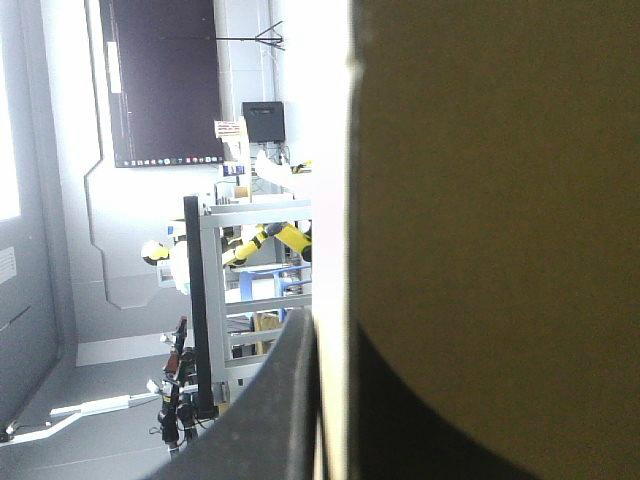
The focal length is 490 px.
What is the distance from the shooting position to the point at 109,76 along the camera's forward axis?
5.48 meters

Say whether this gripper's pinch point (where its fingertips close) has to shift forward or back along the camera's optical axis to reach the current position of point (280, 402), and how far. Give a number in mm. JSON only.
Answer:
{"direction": "back", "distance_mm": 43}

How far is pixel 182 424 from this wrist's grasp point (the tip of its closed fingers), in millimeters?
2231

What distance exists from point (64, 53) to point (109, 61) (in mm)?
496

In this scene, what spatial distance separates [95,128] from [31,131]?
0.64m

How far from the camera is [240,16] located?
18.763ft

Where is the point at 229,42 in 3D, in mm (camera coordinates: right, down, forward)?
(-999, -2000, 5740)

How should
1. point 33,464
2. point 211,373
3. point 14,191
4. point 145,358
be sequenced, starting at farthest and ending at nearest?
1. point 145,358
2. point 14,191
3. point 33,464
4. point 211,373

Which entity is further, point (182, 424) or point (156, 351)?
point (156, 351)

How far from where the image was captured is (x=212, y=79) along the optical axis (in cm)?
573.0

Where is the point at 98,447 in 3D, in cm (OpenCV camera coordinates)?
(-197.0, 210.7, 452.8)

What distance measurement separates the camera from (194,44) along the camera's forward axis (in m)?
5.65

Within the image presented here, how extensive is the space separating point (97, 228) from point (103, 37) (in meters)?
2.14

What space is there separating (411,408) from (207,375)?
1987mm

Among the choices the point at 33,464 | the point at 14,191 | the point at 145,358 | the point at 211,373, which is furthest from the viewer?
the point at 145,358

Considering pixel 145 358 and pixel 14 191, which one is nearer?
pixel 14 191

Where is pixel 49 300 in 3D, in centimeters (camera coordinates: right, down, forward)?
(-297.9, 95.4, 558.4)

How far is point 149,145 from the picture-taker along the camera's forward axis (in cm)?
573.0

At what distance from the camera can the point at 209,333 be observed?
1.93 m

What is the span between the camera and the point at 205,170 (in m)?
5.96

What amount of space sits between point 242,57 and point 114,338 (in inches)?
145.84

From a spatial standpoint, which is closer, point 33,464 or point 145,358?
point 33,464

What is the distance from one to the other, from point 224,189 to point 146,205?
1164 millimetres

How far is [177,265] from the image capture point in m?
2.94

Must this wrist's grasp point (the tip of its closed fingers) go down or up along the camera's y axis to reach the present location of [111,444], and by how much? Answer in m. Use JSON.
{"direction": "down", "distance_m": 2.064}

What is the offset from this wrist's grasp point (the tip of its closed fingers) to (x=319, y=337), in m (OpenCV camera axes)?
(-0.001, -0.006, -0.018)

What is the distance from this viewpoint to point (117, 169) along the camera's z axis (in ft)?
18.86
